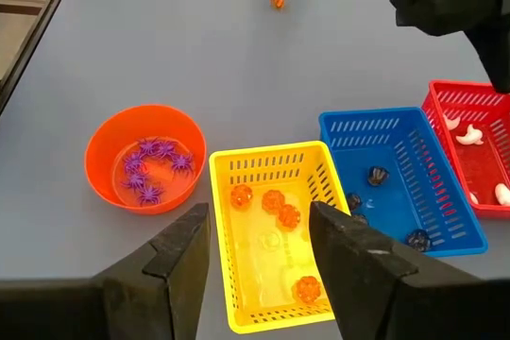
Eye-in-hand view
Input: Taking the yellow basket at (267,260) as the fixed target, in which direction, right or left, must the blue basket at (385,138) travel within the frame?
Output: left
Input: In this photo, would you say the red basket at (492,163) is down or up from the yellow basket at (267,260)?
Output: up
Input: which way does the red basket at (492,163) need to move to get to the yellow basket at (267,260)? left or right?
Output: left
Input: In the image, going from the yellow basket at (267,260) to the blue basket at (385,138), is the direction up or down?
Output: up
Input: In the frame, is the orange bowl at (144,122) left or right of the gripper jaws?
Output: left
